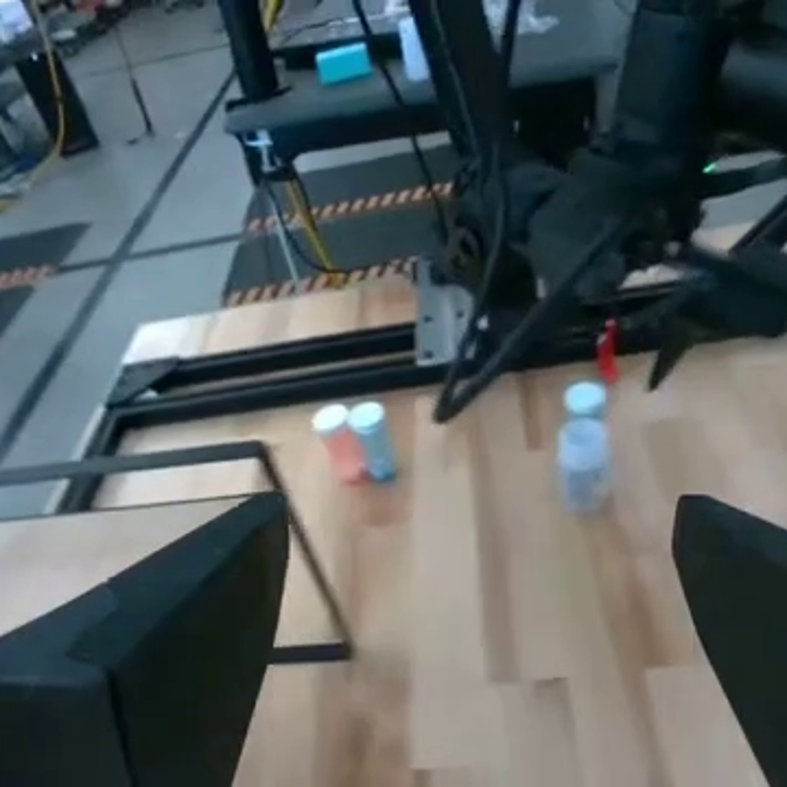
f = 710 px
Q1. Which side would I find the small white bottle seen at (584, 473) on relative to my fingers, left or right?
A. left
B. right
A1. B

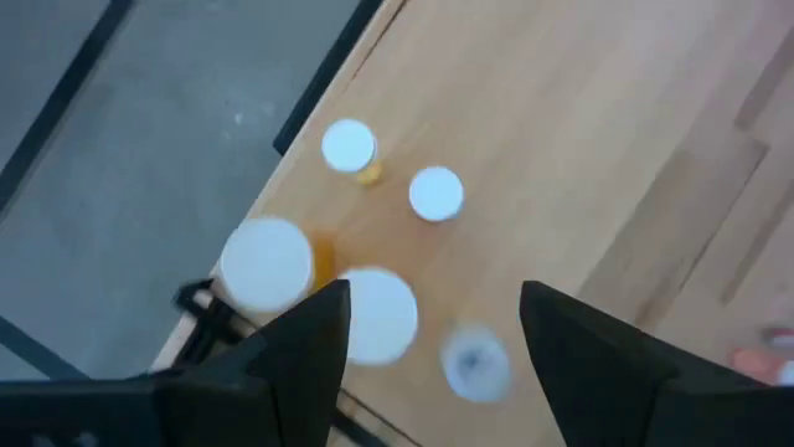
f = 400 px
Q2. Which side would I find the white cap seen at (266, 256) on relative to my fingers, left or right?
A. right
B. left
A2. B

